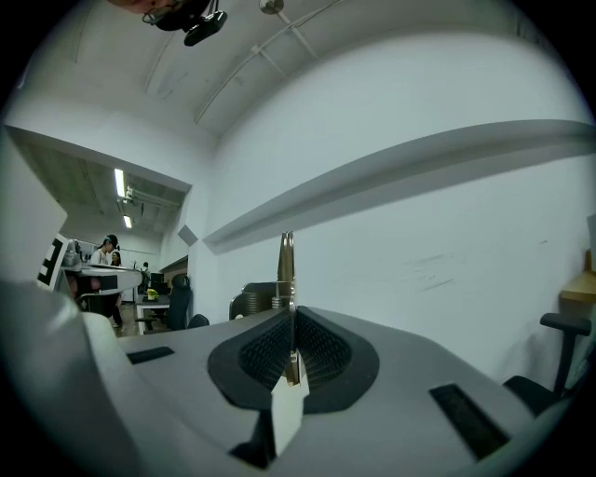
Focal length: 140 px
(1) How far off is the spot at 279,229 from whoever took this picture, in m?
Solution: 0.87 metres.
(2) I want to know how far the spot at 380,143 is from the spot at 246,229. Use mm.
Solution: 1020 millimetres.
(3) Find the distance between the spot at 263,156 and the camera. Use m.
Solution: 0.87 metres.
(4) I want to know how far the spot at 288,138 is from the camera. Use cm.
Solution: 75 centimetres.
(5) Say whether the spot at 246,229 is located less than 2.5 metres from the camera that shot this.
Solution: Yes.
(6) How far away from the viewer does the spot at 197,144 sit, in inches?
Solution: 59 inches.
